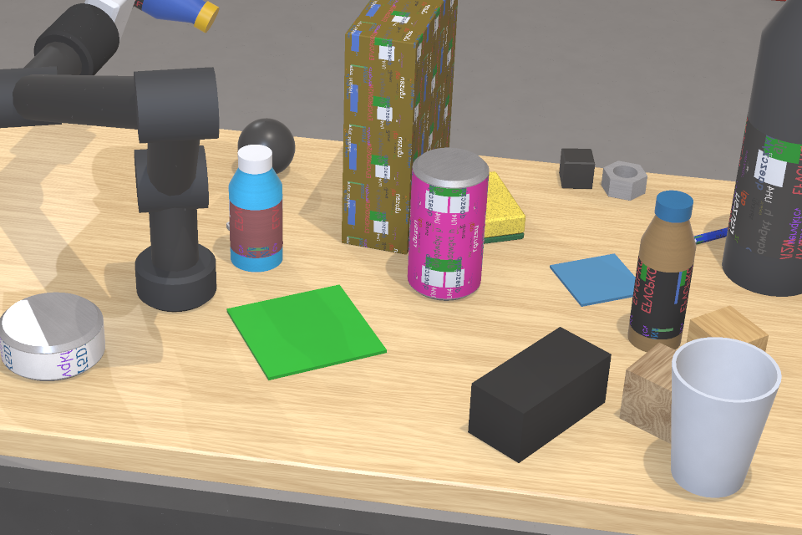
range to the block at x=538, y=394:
4 ft.
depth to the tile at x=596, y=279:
5 ft.
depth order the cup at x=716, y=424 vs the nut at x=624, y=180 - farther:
The nut.
